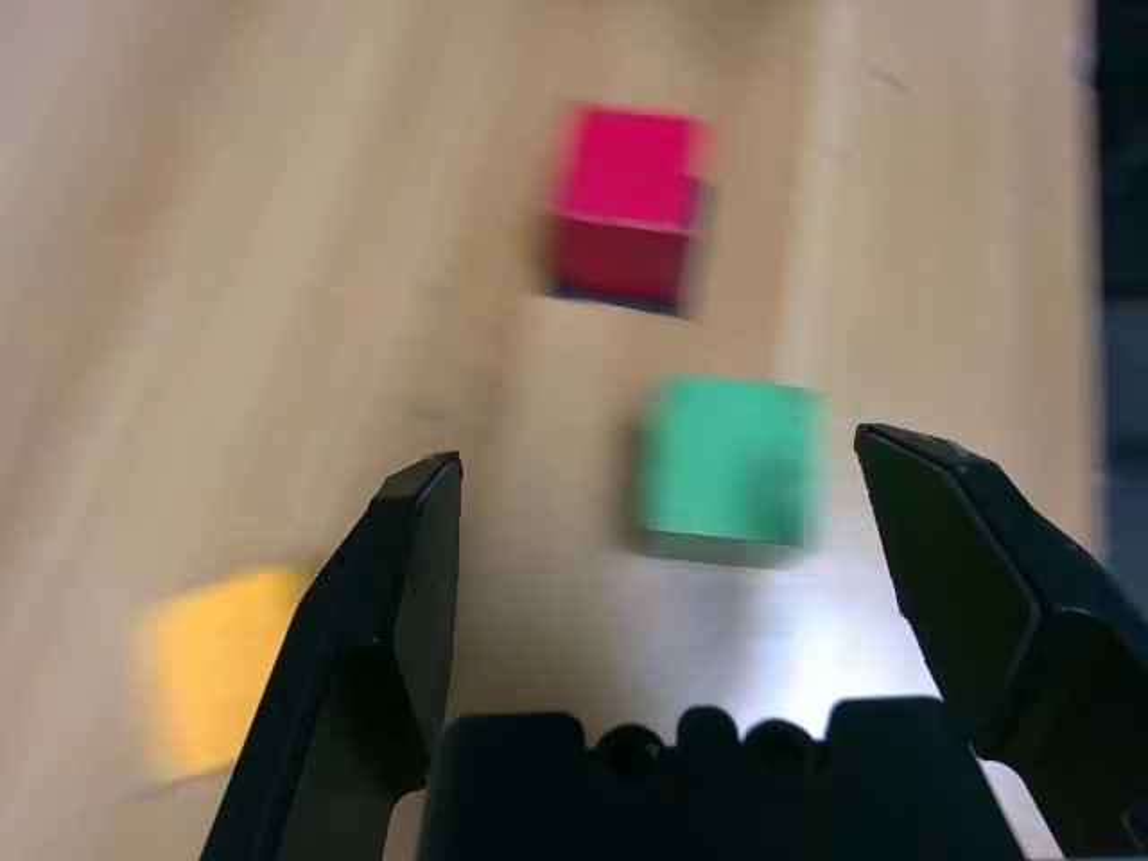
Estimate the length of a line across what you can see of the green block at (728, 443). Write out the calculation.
Actual size ≈ 4.0 cm
Opposite edges: (723, 542), (732, 379)
Size in the image = √((732 − 723)² + (542 − 379)²) = 163 px
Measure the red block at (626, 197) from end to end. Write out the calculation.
Actual size ≈ 5.4 cm
Opposite edges: (616, 298), (636, 113)
Size in the image = √((636 − 616)² + (298 − 113)²) = 186 px
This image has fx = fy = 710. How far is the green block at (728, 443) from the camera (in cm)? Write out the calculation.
Depth = focal length × actual size ÷ size in the image = 710 × 4.0 ÷ 163 = 17.4 cm
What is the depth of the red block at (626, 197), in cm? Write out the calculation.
Depth = focal length × actual size ÷ size in the image = 710 × 5.4 ÷ 186 = 20.6 cm
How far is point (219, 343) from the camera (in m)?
0.222
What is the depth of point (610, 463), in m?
0.205
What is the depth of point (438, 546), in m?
0.100
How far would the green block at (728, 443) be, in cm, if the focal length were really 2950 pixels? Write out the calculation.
Depth = focal length × actual size ÷ size in the image = 2950 × 4.0 ÷ 163 = 72.4 cm
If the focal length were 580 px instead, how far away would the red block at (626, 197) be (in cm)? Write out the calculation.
Depth = focal length × actual size ÷ size in the image = 580 × 5.4 ÷ 186 = 16.8 cm
